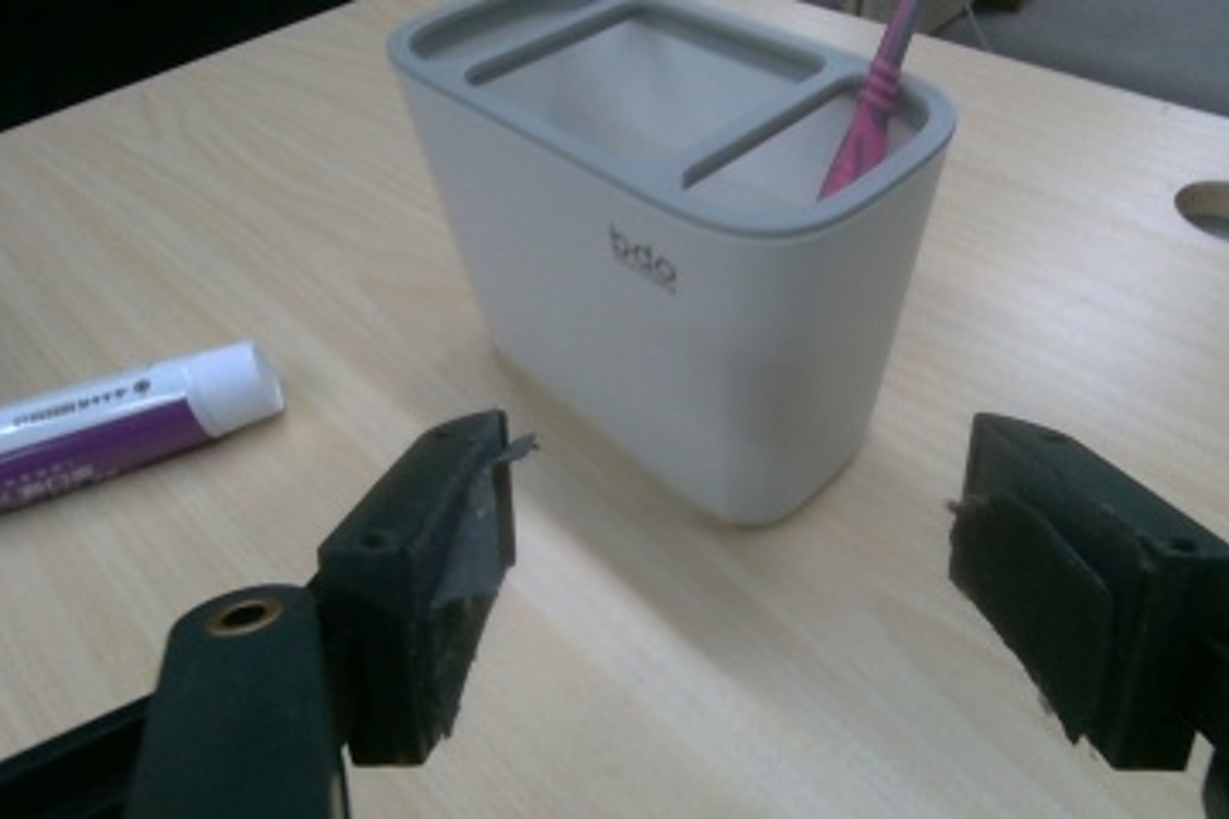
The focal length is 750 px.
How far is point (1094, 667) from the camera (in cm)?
7.1
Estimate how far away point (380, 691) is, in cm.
6.9
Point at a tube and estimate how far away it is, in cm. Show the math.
Pixel: (59, 441)
Edges: (91, 383), (118, 471)
Span in the image = √((118 - 91)² + (471 - 383)²) = 92 px
Actual span ≈ 3.0 cm
Depth = focal length · actual span / span in the image = 750 · 3.0 / 92 = 24.5 cm
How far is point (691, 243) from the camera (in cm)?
15.1
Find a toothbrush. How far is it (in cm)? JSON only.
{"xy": [862, 145], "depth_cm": 17.9}
